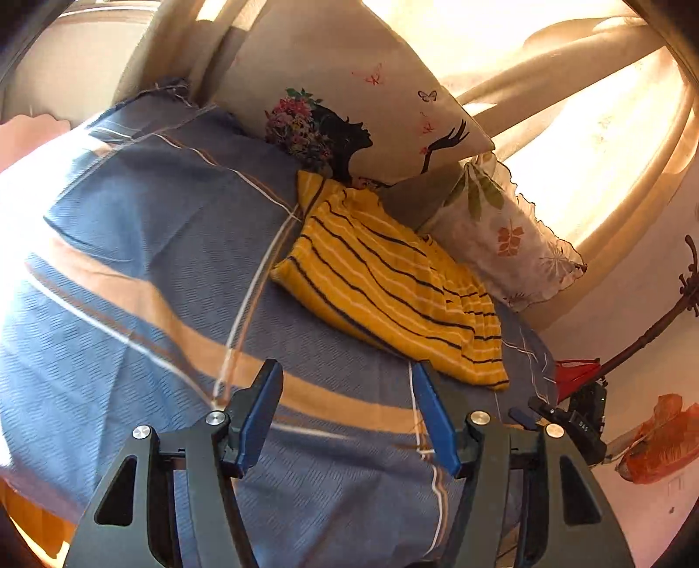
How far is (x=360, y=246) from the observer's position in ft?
1.015

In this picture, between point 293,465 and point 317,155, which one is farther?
point 317,155

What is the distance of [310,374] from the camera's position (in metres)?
0.209

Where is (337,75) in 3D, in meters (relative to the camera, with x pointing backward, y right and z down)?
(-0.252, -0.013, -0.271)

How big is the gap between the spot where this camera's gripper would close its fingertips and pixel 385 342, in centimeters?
14.4

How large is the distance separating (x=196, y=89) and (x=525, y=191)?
692 mm

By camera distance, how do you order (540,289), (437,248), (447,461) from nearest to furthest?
1. (447,461)
2. (437,248)
3. (540,289)

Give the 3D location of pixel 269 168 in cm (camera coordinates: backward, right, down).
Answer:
(-32.9, -10.8, -17.2)

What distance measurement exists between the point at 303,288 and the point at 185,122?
30.8 cm

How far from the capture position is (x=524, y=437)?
6.3 cm

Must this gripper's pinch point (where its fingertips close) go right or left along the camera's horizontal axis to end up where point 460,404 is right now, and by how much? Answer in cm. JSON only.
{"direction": "right", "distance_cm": 3.9}

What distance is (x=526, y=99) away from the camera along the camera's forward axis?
1.008 feet

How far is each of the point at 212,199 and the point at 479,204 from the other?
445mm

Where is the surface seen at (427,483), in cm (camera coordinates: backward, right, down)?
(-18.7, 6.9, 16.6)

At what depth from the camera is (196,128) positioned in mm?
277

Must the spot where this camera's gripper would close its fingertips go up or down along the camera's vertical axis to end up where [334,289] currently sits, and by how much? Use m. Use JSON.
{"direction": "up", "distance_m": 0.040}

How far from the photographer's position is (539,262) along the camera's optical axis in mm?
520

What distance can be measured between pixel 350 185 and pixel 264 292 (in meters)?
0.285

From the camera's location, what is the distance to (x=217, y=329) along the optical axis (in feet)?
0.599

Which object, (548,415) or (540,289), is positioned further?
(540,289)

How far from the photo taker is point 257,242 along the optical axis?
25.5 cm

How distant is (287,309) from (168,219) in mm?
142

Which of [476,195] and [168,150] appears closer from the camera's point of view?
[168,150]

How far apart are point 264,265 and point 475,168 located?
398 millimetres

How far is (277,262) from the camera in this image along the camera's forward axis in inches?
10.18

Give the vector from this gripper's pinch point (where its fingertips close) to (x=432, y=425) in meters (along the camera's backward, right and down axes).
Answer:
(0.046, 0.030, 0.012)

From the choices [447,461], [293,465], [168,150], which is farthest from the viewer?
[168,150]
